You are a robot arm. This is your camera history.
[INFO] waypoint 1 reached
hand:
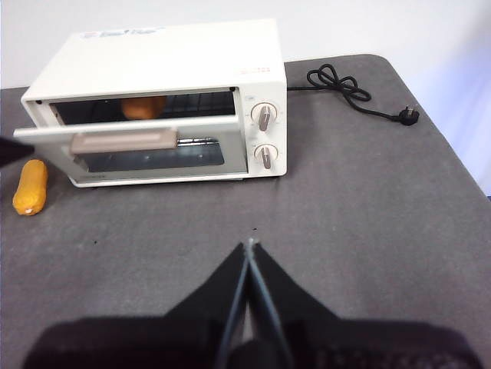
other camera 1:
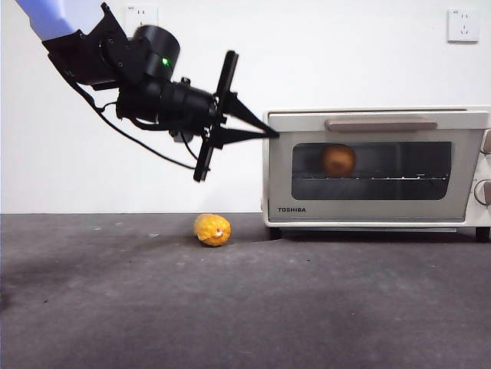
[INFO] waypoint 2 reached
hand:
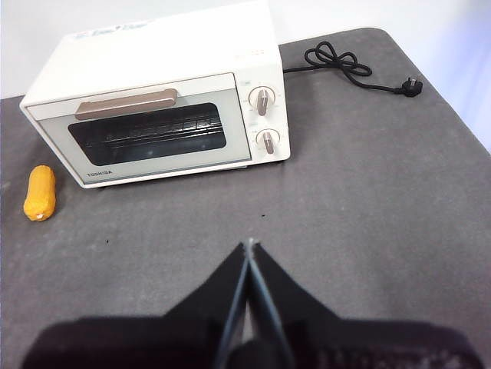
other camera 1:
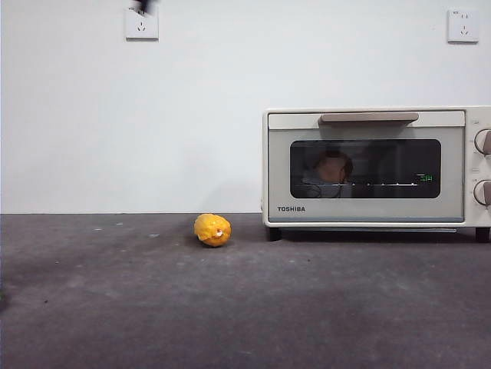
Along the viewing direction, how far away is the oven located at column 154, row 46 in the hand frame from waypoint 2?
0.520 meters.
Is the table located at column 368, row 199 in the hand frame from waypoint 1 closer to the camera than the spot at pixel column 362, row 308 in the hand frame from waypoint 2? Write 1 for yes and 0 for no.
0
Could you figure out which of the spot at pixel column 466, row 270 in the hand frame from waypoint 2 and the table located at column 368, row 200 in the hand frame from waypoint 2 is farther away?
The table located at column 368, row 200 in the hand frame from waypoint 2.
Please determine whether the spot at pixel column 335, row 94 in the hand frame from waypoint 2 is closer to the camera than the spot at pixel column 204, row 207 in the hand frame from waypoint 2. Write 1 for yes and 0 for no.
0
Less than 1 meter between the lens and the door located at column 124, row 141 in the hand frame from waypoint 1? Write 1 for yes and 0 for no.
1
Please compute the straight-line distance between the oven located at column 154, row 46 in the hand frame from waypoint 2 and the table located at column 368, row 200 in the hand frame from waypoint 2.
0.397 meters.
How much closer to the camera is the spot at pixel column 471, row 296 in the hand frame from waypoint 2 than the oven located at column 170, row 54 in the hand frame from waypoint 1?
0.107 meters.
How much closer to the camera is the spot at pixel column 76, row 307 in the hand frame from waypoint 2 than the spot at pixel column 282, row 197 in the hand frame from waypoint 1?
0.104 meters.
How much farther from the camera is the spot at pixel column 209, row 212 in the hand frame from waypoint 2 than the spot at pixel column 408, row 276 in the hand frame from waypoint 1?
0.088 meters.
